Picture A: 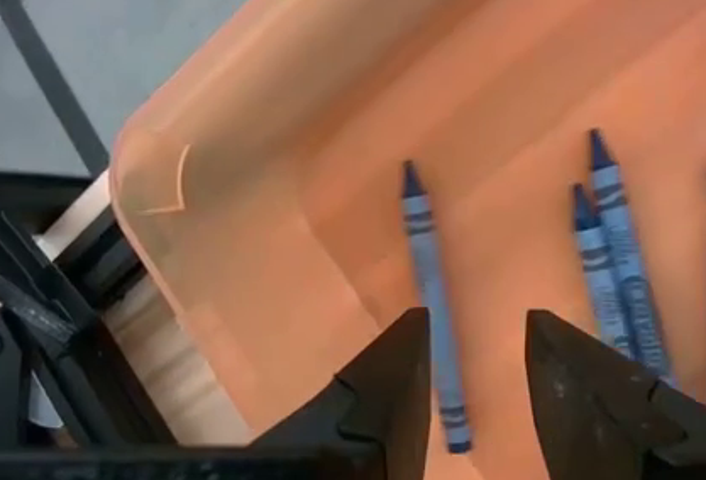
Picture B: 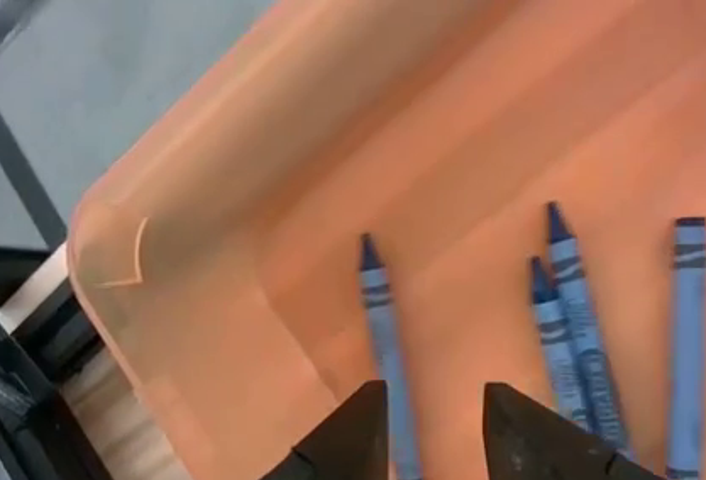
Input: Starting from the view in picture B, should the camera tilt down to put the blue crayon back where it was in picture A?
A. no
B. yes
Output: B.
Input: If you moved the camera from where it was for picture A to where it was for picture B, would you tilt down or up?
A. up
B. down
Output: A.
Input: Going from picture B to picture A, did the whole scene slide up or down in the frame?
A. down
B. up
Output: B.
